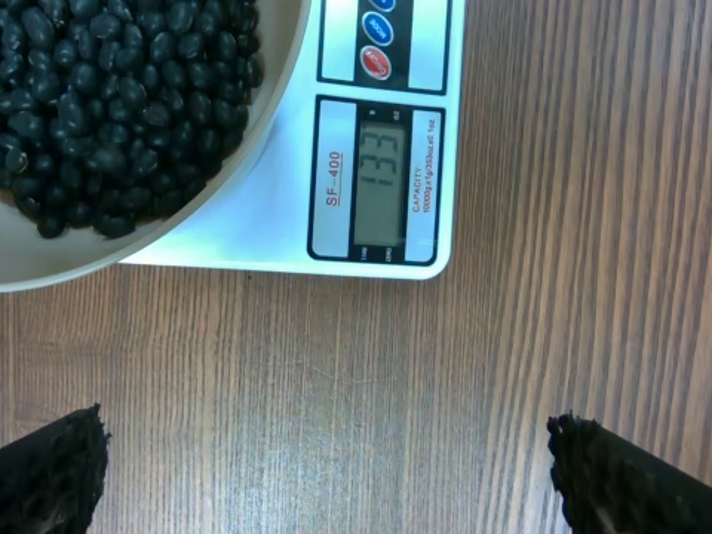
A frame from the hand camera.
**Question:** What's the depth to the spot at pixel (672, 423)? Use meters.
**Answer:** about 0.233 m

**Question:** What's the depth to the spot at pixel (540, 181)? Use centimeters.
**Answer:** about 22.5 cm

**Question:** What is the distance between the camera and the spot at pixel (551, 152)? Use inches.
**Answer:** about 8.8 in

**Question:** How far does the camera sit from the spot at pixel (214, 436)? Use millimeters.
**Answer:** about 218 mm

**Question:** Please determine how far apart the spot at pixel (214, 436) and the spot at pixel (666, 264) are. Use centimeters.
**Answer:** about 22.6 cm

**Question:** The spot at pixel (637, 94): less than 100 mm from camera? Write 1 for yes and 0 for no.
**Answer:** 0

